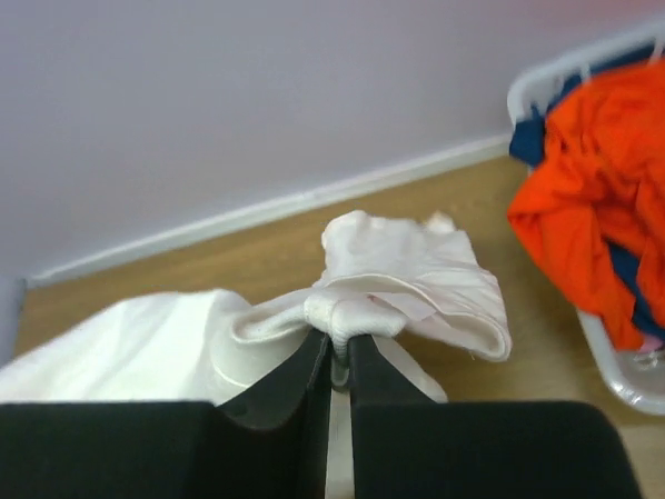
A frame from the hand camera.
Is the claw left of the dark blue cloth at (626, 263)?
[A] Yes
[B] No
A
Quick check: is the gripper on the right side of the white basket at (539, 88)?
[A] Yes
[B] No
B
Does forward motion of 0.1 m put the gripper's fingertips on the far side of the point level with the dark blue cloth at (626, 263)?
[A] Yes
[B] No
B
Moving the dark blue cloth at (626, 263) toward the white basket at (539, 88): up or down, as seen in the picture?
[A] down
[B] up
B
